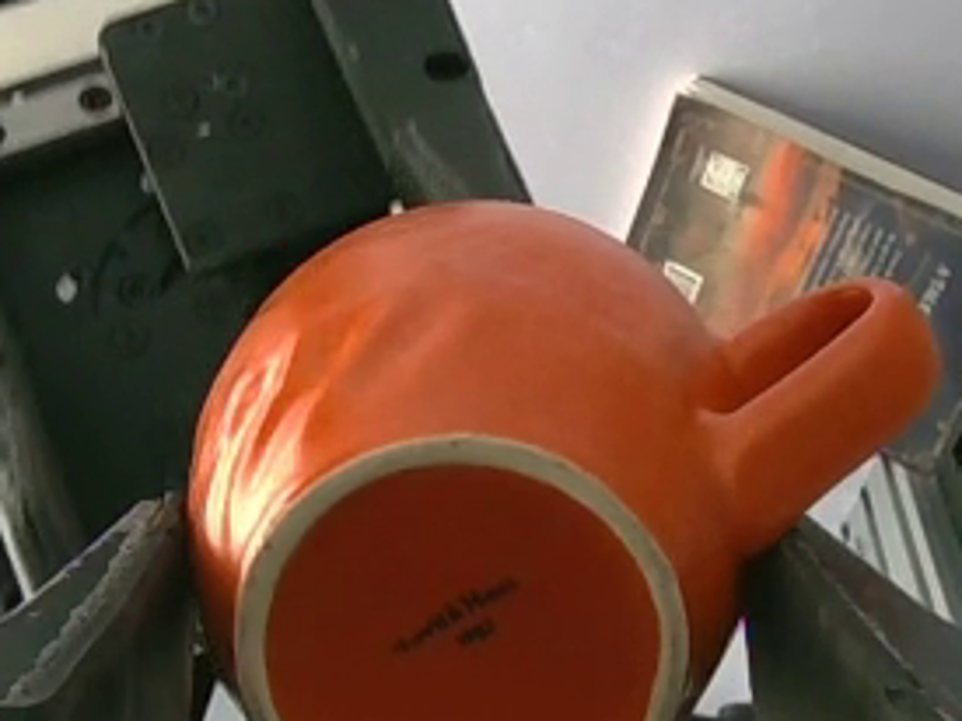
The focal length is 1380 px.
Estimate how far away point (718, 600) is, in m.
0.124
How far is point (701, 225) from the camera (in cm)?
74.8
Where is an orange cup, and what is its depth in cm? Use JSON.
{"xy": [487, 488], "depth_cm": 11.3}
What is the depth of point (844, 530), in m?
0.867
